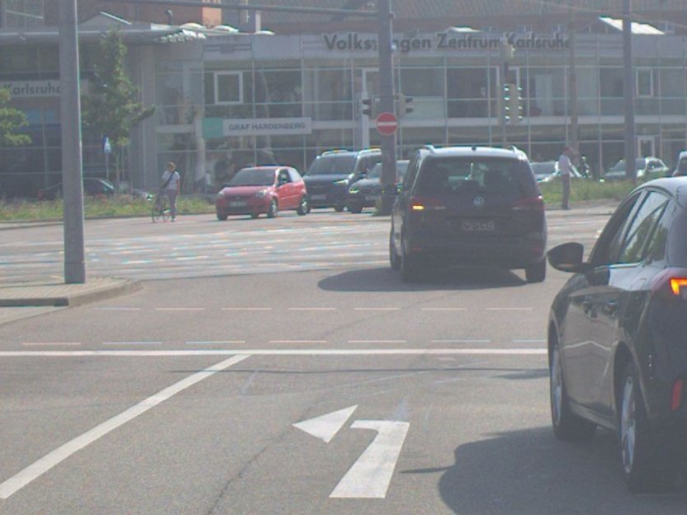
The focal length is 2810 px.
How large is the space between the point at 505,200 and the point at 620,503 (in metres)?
22.3

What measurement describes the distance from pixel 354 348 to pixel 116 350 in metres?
1.92

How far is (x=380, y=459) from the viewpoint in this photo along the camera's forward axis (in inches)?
562

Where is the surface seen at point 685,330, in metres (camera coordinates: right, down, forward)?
(1.42, 0.30, 11.65)

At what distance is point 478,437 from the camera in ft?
50.7

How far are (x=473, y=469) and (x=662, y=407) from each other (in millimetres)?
1812

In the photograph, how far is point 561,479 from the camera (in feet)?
43.8

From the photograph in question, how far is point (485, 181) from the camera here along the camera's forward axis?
115ft

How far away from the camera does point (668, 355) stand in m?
11.6

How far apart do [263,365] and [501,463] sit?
6987 mm

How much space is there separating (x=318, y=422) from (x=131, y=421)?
42.4 inches

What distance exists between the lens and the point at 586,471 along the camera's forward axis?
45.1 feet

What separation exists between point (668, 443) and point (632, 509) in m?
0.40

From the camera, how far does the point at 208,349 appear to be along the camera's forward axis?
22.8 meters

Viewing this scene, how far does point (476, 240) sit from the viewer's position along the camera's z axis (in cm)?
3496

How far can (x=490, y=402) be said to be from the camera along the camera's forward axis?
17793 millimetres

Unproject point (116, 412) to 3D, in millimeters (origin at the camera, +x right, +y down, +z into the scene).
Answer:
(-1368, 925, 17001)

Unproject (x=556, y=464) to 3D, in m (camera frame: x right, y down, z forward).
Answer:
(1.08, 1.03, 14.17)
